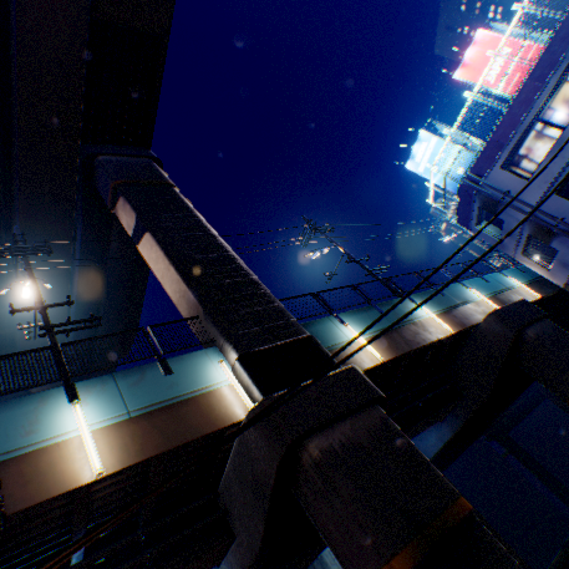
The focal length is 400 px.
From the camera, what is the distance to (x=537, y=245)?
24059 mm

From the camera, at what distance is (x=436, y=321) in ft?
61.0

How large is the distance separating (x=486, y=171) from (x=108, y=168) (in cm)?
2038

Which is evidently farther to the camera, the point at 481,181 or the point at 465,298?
the point at 481,181

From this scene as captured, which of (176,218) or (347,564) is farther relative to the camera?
(176,218)

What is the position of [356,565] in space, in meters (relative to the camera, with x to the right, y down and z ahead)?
(1.47, 6.00, 9.06)

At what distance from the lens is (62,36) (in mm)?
14670

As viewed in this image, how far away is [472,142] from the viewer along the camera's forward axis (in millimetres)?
23886

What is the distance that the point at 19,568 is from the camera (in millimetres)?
8919

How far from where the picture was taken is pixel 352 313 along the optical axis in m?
16.7

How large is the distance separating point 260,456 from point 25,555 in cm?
568

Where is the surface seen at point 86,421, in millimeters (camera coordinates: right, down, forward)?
(-4641, 3174, 8980)

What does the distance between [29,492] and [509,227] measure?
2492 centimetres

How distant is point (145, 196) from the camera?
17285 millimetres

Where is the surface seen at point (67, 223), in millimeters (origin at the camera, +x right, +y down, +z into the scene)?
(-11451, -3219, 19692)

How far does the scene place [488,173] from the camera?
2332cm

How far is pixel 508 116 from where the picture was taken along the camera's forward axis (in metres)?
22.2

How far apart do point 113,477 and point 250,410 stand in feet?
11.8

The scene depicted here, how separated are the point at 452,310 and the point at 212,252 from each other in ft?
39.1

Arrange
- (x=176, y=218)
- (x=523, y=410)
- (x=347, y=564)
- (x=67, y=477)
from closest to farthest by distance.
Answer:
(x=67, y=477) → (x=347, y=564) → (x=176, y=218) → (x=523, y=410)

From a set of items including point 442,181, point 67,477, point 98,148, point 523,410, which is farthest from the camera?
point 523,410

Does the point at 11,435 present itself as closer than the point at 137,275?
Yes

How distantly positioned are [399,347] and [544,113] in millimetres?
15386
